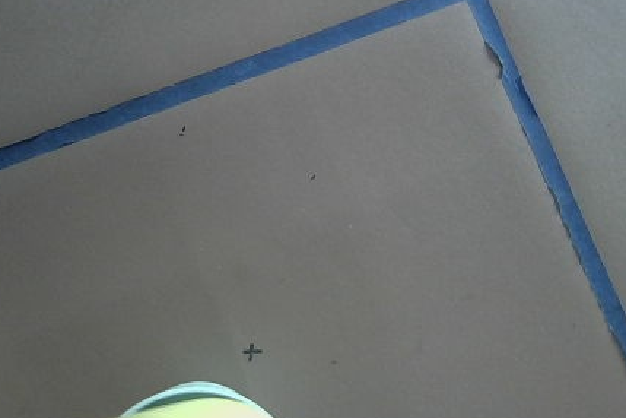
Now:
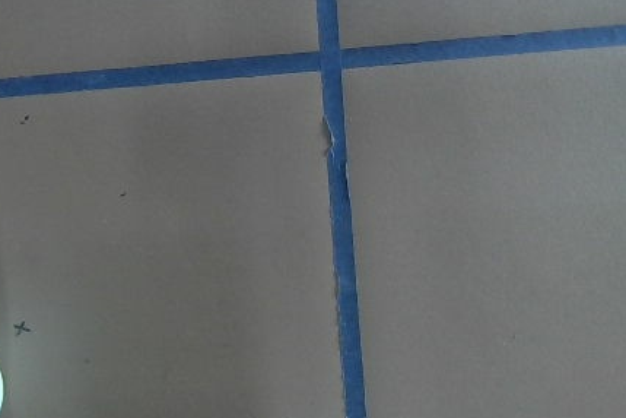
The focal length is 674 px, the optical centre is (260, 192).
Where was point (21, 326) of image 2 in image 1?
[250, 350]
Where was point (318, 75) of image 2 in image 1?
[466, 4]
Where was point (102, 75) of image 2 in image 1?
[251, 62]
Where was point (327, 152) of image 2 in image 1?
[500, 75]
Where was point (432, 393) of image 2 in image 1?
out of view
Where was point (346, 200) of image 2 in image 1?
[534, 116]
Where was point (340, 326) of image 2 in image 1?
[572, 240]
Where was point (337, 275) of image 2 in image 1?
[552, 191]
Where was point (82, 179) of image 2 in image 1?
[265, 174]
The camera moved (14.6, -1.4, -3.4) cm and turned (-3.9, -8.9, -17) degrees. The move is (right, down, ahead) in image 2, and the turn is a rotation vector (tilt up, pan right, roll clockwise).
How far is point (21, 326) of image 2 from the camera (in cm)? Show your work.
In image 1: (250, 350)
Lens distortion: small
With the camera's turn undone = (250, 350) rotated by (3.9, 8.9, 17) degrees = (314, 309)
Parallax in x = 314 - 21 = 293 px
Pixels from centre = 314 - 260 = 54 px
Depth = (focal length × move right - pixels from centre × move ahead) / parallax = (674 × 14.6 - 54 × (-3.4)) / 293 = (9840.4 - (-183.6)) / 293 = 10024 / 293 = 34.2 cm
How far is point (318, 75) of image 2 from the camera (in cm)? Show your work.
In image 1: (466, 4)
Lens distortion: small
With the camera's turn undone = (466, 4) rotated by (3.9, 8.9, 17) degrees = (650, 31)
Parallax in x = 650 - 318 = 332 px
Pixels from centre = 650 - 260 = 390 px
Depth = (focal length × move right - pixels from centre × move ahead) / parallax = (674 × 14.6 - 390 × (-3.4)) / 332 = (9840.4 - (-1326)) / 332 = 11166.4 / 332 = 33.6 cm
